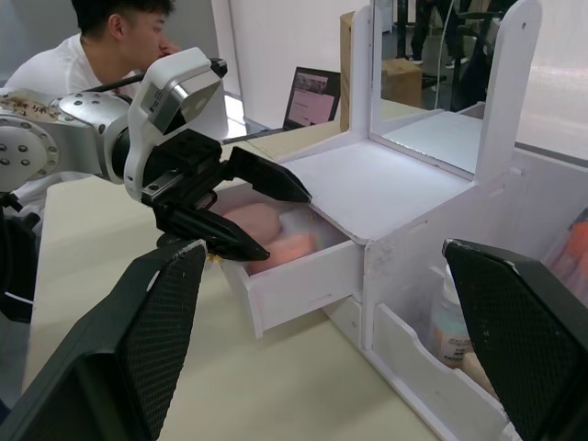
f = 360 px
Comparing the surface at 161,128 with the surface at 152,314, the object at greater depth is the surface at 161,128.
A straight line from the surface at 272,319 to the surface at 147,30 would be 88.4 cm long.
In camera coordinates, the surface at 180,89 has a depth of 19.8 cm.
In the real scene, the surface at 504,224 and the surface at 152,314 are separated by 33.4 cm, point to point.
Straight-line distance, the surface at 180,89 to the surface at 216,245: 9.9 cm.
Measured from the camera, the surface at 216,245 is 24.0 cm away.
